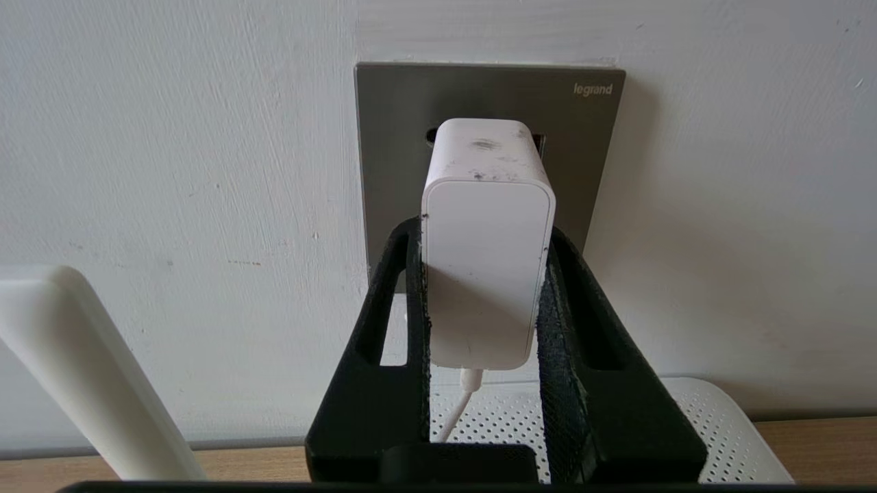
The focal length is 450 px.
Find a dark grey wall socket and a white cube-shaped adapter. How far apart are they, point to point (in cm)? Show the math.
Dark grey wall socket: pixel (412, 94), depth ~ 14.6 cm
White cube-shaped adapter: pixel (488, 196), depth ~ 9.9 cm
Offset in the image plane ~ 4.4 cm
Depth offset = 14.6 - 9.9 = 4.7 cm
Straight-line distance = sqrt(offset in the image plane**2 + depth offset**2) = sqrt(4.4**2 + 4.7**2) = 6.4 cm
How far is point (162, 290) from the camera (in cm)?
19.3
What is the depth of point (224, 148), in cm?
15.9
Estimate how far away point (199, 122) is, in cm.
15.4
